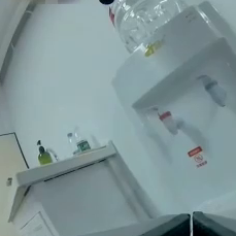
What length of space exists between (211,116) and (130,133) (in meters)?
0.55

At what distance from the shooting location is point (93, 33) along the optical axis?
3.274ft

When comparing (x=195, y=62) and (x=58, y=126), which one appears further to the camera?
(x=58, y=126)

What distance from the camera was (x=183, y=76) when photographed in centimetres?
29.8

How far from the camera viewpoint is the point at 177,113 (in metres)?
0.32

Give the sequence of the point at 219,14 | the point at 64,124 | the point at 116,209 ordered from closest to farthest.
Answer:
the point at 219,14
the point at 116,209
the point at 64,124

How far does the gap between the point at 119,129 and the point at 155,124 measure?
515 millimetres

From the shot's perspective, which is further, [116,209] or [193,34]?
[116,209]

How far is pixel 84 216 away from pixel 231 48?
2.592ft

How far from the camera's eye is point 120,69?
394 mm

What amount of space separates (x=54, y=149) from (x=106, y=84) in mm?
758

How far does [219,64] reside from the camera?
0.25 m

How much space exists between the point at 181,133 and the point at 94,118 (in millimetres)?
719

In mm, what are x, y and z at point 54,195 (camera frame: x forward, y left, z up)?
(646, 284, -303)

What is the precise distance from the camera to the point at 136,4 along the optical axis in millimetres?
422

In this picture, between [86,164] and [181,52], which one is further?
[86,164]

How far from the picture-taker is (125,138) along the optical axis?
828 millimetres

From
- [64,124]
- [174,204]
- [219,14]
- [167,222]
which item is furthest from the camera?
[64,124]

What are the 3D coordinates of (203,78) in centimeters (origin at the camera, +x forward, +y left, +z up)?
(24.3, -14.3, 7.4)

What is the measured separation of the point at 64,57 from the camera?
1.22 meters

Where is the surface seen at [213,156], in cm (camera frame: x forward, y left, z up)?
(26.9, -19.0, -7.8)

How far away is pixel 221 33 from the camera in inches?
8.90

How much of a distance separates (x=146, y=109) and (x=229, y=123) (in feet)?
0.61
